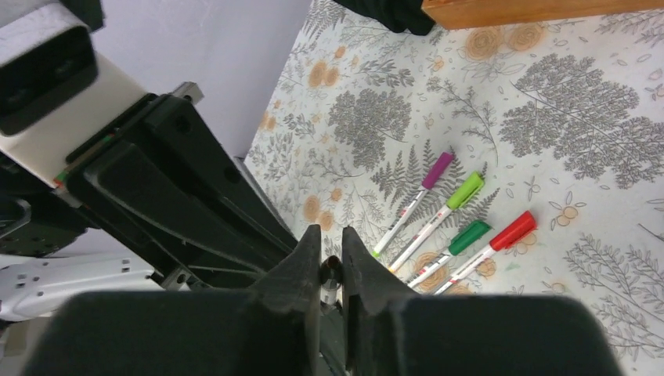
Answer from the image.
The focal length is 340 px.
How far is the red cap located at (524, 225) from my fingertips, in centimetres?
It measures 19.8 cm.

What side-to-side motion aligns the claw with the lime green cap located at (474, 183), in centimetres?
12.8 cm right, more or less.

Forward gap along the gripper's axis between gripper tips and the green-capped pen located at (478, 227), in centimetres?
8.7 cm or so.

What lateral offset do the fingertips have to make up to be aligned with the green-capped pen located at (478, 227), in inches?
It's 5.0 in right.

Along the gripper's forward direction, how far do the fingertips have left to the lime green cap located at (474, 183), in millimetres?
123 mm or so.

